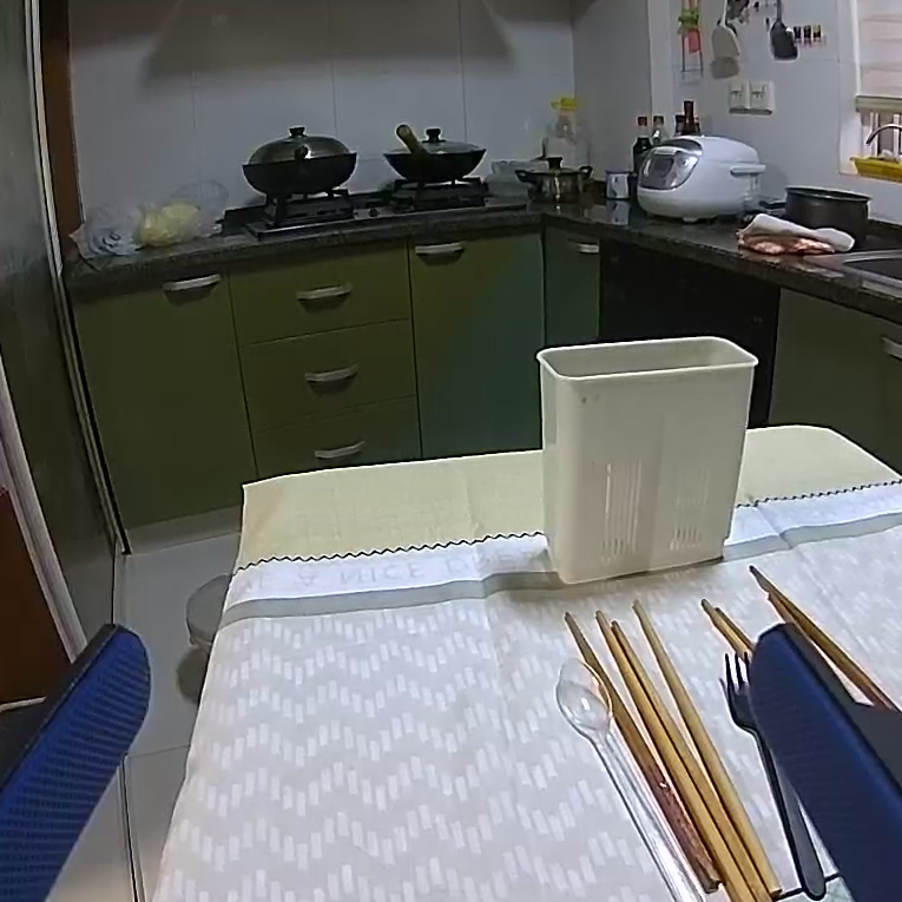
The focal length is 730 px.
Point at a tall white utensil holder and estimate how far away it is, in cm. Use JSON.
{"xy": [642, 426], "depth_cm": 45.9}
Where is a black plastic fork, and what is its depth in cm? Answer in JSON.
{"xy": [805, 873], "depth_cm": 26.7}
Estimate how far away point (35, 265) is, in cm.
138.7
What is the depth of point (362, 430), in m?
2.012
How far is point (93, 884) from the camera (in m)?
0.922
